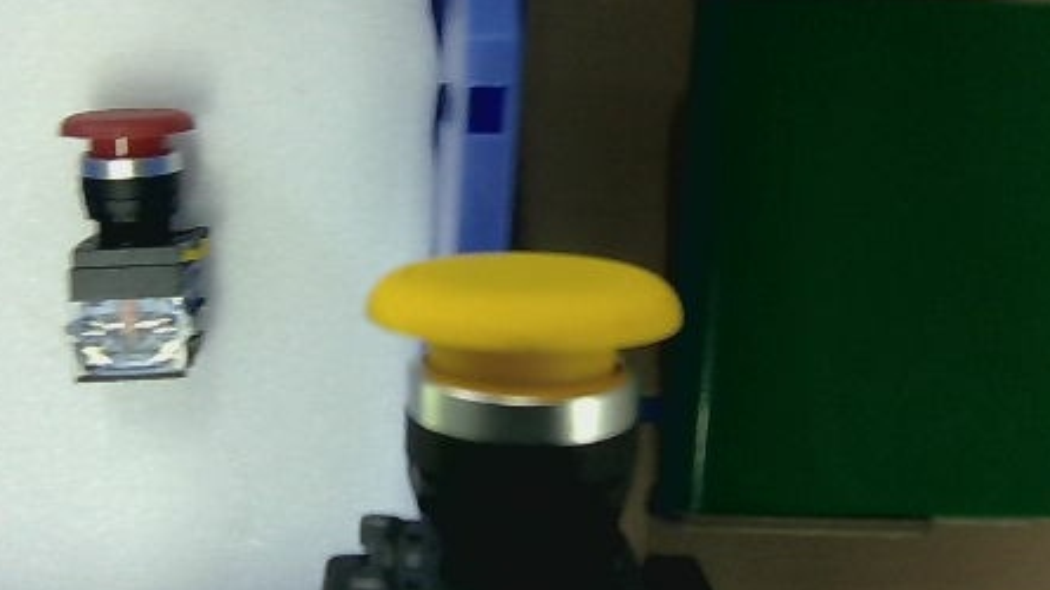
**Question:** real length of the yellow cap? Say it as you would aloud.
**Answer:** Four centimetres

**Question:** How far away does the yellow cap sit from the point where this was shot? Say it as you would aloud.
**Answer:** Fourteen centimetres

